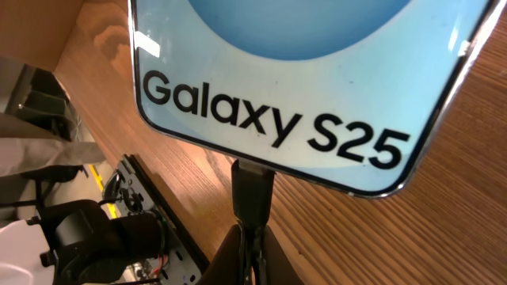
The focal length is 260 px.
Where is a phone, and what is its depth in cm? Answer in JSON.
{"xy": [305, 85], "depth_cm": 5.3}
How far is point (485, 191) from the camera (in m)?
0.215
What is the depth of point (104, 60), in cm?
52.2
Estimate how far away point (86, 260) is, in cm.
24.2
